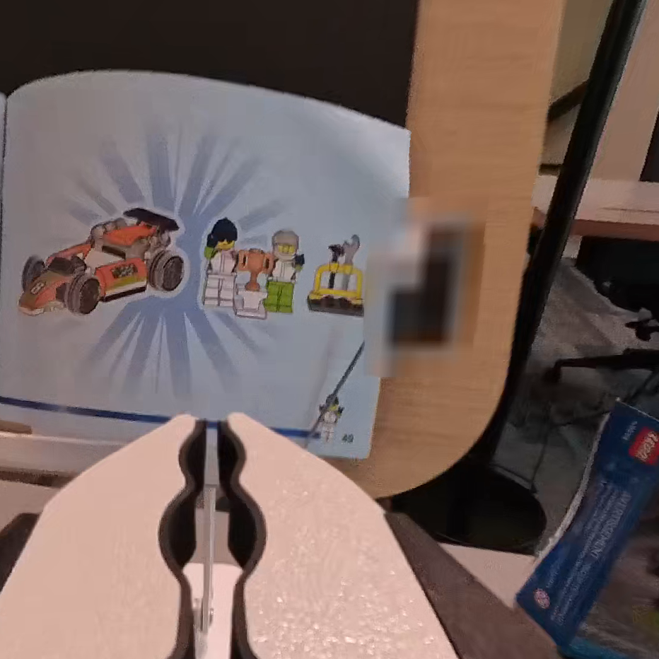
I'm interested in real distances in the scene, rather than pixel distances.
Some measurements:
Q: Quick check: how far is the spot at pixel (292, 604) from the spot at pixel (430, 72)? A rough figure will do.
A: Straight line: 18 cm.
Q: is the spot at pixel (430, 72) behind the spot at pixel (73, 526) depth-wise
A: Yes.
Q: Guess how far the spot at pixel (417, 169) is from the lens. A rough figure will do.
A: Looks like 20 cm.
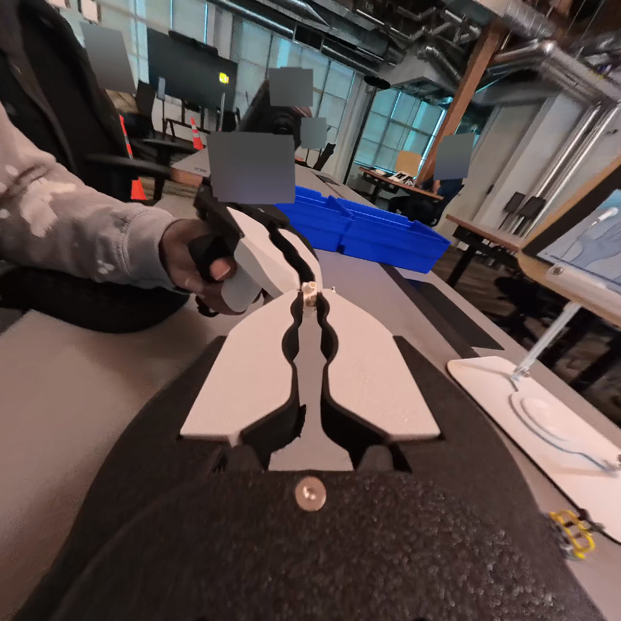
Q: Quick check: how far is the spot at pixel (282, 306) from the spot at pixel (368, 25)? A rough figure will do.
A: Straight line: 649 cm.
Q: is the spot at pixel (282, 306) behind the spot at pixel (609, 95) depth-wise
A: No.
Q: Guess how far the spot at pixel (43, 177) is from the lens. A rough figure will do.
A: Looks like 29 cm.
